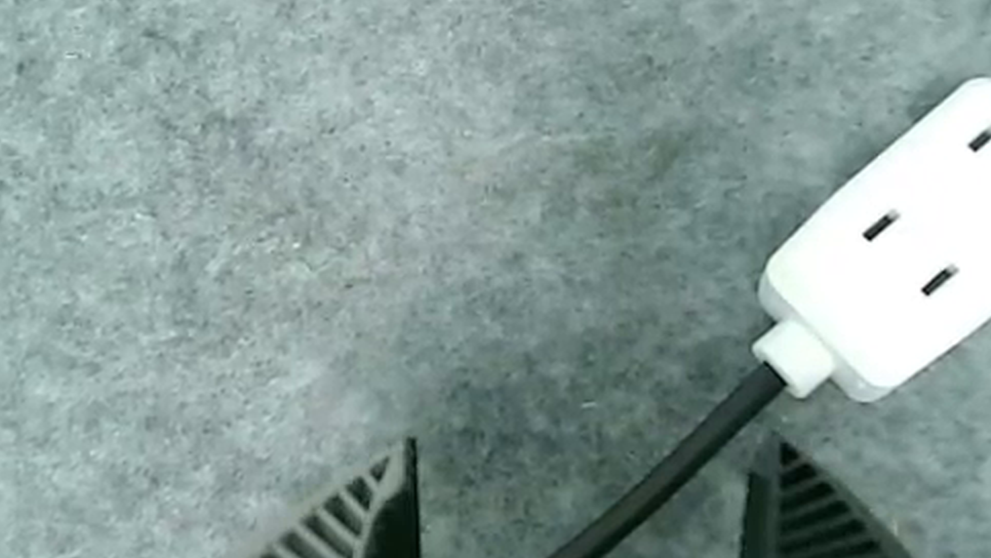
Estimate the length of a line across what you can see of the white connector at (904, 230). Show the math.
Actual span ≈ 3.0 cm
Opposite edges: (857, 174), (983, 323)
Apparent span = √((983 - 857)² + (323 - 174)²) = 195 px
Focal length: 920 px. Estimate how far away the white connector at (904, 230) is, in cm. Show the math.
Distance from the camera = focal length × actual span / apparent span = 920 × 3.0 / 195 = 14.2 cm
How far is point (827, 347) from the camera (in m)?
0.148
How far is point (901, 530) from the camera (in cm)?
15.4
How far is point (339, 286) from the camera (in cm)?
18.1
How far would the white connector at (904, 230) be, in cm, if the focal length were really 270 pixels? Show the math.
Distance from the camera = focal length × actual span / apparent span = 270 × 3.0 / 195 = 4.2 cm
